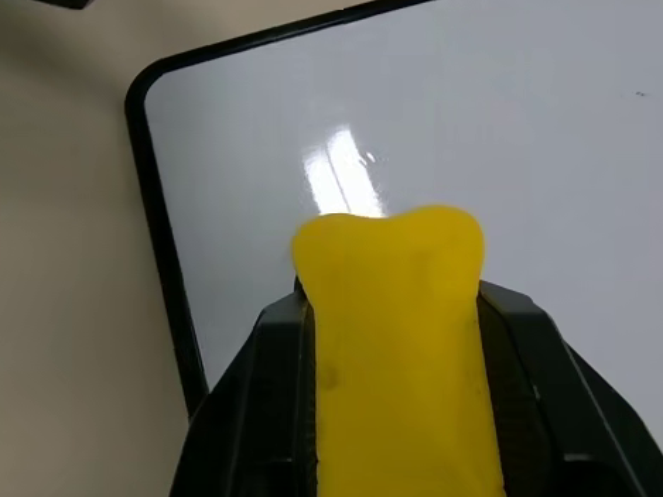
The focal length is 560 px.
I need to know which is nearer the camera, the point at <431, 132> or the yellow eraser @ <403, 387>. the yellow eraser @ <403, 387>
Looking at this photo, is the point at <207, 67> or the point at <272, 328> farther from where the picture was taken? the point at <207, 67>
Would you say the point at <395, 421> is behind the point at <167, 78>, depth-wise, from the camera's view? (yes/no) no
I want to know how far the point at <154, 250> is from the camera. ~11.7 cm
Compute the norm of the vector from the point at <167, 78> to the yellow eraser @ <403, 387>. ~9.2 cm
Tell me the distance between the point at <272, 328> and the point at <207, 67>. ~7.7 cm
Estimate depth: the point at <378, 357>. ~8.5 cm
